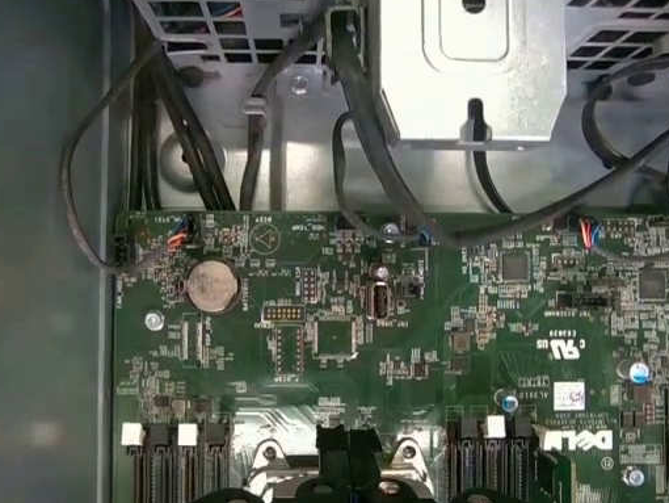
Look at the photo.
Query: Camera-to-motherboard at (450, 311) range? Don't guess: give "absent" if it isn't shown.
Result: 215 millimeters
